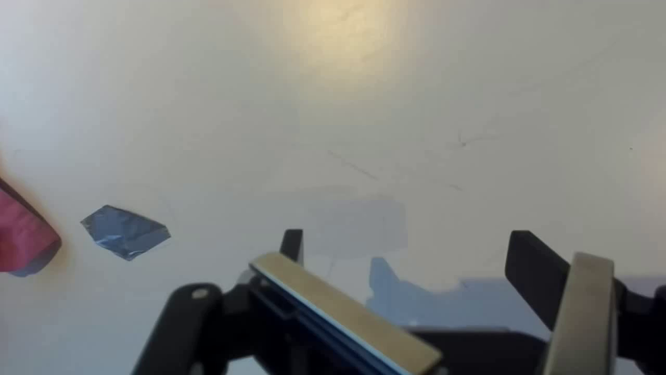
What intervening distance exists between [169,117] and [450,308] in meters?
0.23

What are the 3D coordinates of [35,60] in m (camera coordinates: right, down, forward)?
(-0.232, -0.100, 0.295)

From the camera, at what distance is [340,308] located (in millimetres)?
90

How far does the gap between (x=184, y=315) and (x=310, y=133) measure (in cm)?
17.2

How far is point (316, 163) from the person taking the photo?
25.1 centimetres

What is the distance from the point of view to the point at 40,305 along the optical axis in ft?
1.08

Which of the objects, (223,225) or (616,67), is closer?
(616,67)

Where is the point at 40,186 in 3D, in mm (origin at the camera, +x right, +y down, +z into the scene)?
(-239, -2, 310)

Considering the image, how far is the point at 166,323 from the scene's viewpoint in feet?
0.29

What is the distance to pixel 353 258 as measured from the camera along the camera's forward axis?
25.3 centimetres

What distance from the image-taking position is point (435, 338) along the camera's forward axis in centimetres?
8.9

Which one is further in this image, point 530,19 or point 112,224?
point 112,224

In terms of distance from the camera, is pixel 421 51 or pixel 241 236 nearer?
pixel 421 51

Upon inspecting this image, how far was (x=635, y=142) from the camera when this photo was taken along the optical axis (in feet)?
0.67

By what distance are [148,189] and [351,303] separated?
242 millimetres

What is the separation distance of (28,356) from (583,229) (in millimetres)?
450

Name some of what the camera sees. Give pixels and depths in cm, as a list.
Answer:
- grey scrap (125, 232): 29.6 cm

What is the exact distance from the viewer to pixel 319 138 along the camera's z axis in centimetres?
24.8
